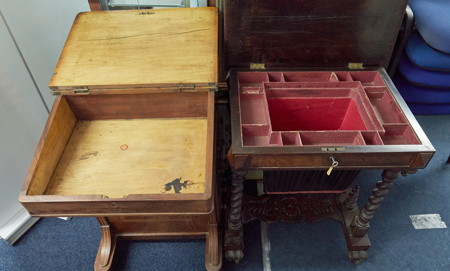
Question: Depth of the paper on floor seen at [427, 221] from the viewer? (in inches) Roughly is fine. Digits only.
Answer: 53

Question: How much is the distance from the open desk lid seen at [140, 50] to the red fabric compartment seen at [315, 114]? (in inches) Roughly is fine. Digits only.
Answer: 23

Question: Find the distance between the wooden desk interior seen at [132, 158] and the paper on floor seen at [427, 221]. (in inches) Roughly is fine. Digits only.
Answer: 45

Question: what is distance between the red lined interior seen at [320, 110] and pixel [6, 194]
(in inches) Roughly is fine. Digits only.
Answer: 45

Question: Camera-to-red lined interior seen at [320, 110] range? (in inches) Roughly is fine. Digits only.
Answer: 45

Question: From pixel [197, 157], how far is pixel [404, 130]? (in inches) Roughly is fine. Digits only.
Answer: 23

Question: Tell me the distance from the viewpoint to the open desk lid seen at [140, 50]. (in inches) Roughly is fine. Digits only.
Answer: 43

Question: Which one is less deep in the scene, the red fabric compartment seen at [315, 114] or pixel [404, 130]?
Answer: pixel [404, 130]

